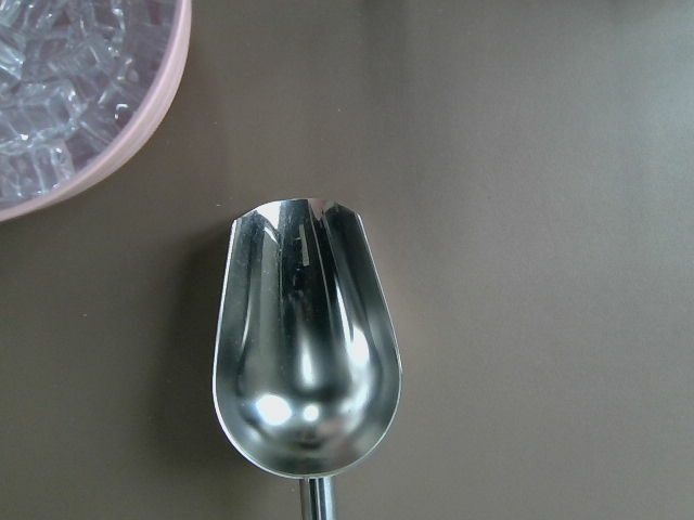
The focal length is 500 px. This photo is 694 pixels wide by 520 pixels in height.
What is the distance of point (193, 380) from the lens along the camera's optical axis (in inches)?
11.81

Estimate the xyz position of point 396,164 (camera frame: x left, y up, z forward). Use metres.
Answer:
(-0.029, 0.057, 0.300)

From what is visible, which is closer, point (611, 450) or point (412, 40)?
point (412, 40)

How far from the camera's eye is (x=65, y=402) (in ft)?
0.970

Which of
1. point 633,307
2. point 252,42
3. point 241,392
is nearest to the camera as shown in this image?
point 241,392

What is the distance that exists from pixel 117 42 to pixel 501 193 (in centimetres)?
22.2

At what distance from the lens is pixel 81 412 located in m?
0.297

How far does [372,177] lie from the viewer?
30.0 centimetres

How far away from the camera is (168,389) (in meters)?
0.299

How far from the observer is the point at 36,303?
29.2 centimetres

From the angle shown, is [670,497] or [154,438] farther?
[670,497]

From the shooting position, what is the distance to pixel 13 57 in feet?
0.762

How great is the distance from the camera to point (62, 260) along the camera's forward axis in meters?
0.291

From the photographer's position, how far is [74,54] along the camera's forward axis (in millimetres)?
235

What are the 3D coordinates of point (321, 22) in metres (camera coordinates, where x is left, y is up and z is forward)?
(0.016, 0.138, 0.293)

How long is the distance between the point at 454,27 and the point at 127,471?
12.99 inches

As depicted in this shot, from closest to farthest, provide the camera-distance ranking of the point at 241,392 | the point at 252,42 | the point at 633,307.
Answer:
1. the point at 241,392
2. the point at 252,42
3. the point at 633,307

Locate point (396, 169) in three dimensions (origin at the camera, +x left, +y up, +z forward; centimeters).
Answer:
(-2.9, 5.3, 30.0)

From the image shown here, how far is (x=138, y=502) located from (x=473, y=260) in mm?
250

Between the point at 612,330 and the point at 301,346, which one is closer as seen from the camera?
the point at 301,346

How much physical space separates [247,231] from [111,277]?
89mm

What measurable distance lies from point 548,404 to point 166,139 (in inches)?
11.11

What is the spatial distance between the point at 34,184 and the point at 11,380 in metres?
0.144
